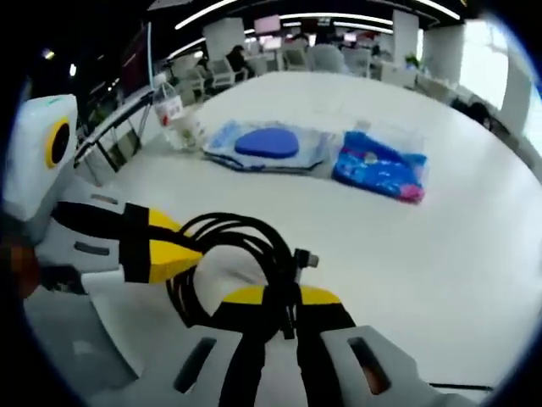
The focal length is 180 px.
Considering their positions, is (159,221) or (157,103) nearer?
(159,221)

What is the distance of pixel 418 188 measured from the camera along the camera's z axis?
0.182 m

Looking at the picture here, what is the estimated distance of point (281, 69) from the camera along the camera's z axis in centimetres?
278.2

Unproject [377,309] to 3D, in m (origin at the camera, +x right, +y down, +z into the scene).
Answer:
(0.088, 0.092, 0.125)

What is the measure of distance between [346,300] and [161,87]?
44.5cm

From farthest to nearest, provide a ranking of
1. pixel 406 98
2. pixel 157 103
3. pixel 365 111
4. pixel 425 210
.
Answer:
pixel 406 98, pixel 365 111, pixel 157 103, pixel 425 210

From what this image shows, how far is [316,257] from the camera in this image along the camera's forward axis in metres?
0.121

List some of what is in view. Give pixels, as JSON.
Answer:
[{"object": "thin black cord", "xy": [457, 387]}]

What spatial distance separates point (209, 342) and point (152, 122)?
6.323 ft

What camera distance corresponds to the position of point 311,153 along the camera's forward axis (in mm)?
246

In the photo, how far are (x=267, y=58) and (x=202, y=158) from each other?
3.534 metres

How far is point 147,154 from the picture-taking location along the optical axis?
0.367 metres

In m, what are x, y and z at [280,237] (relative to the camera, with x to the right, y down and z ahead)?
(0.001, 0.024, 0.140)

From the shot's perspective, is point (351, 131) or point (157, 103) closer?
point (351, 131)

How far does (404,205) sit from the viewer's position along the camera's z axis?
7.42 inches

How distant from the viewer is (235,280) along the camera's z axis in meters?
0.159

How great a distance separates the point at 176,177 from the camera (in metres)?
0.276

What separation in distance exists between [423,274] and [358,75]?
8.379ft
